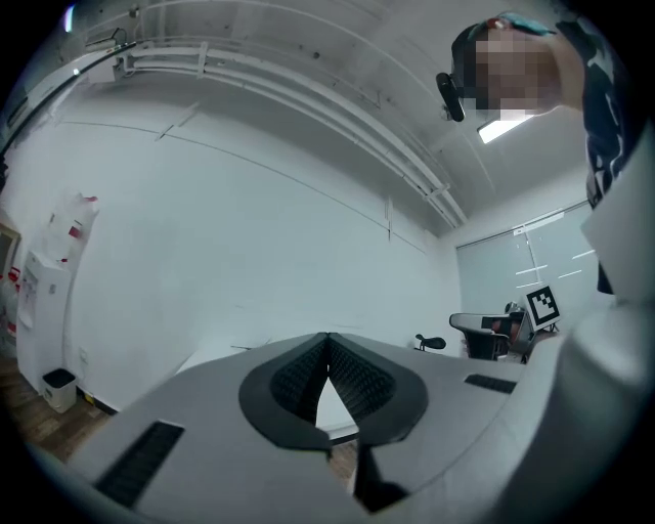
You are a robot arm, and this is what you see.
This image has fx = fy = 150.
Q: Which is at less depth: pixel (216, 198) or pixel (296, 158)? Format: JSON
A: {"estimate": "pixel (216, 198)"}
Q: Say whether pixel (424, 145) sits closer to the lens than pixel (350, 237) does. Format: JSON
A: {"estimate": false}
Q: Compute the depth of pixel (377, 140) in camera coordinates. Measure in m. Format: JSON
A: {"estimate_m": 1.26}
Q: How far would I have to move to get from pixel (321, 153) to pixel (296, 158) in a straight line (m)? Format: JSON
A: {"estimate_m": 0.35}
Q: What's the camera depth reading for pixel (344, 234) (m)? Format: JSON
A: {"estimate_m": 1.33}
